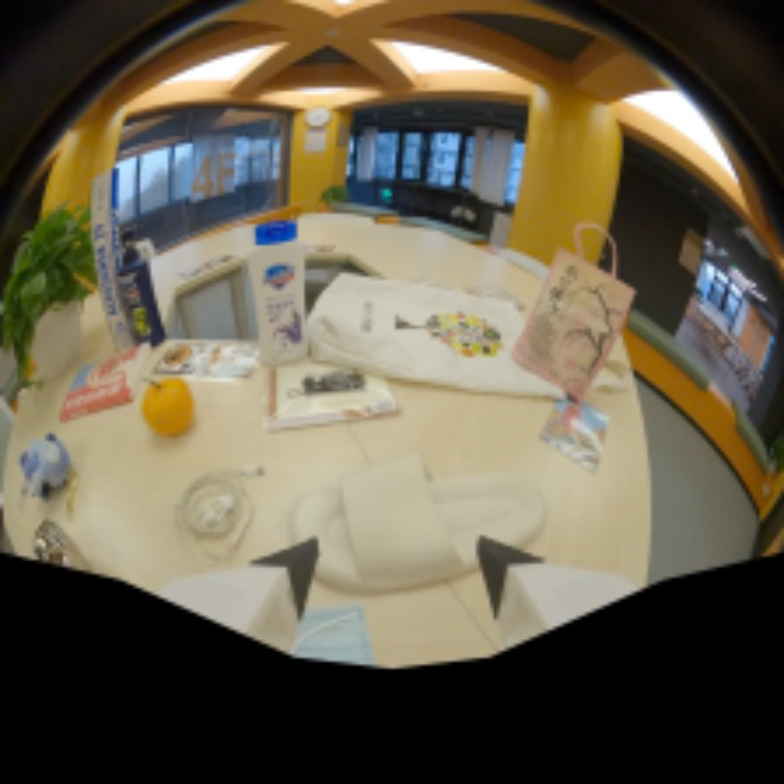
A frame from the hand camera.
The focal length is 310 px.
**Explaining to a person looking back at the camera: is the white slipper on their left or right relative to the tall white bottle at x=281, y=295?
A. right
B. left**
B

**Would a camera move just long enough to touch the magazine be too short to touch the white slipper?
A. yes
B. no**
B

**A rope from the camera is just long enough to reach the white slipper. Would it reach the magazine too?
A. yes
B. no**
B

**With the origin at the white slipper and x increasing to the left in the image, is the tall white bottle at x=281, y=295's x coordinate negative or positive?
A. positive
B. negative**
A

**A card covers exactly one half of the image, left or right. Which half must it be if the part of the paper bag at x=572, y=323 is hidden?
A. right
B. left**
A

